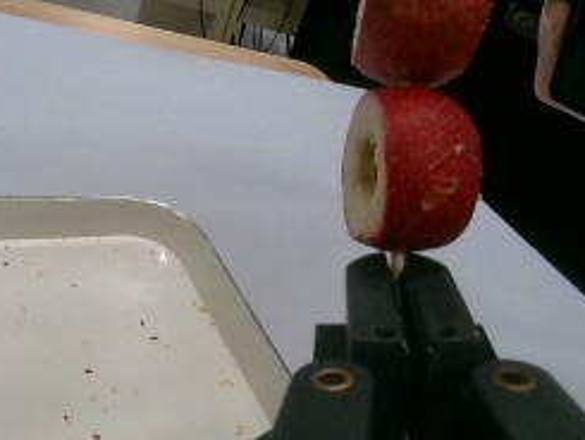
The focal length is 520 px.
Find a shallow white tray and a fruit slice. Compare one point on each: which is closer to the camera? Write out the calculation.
Shallow white tray: pixel (53, 347), depth ≈ 18.6 cm
Fruit slice: pixel (411, 154), depth ≈ 8.3 cm
Compare the depths: 8.3 < 18.6
Answer: fruit slice
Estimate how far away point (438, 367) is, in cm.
7.6
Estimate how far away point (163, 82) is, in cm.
38.6
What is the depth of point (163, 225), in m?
0.250
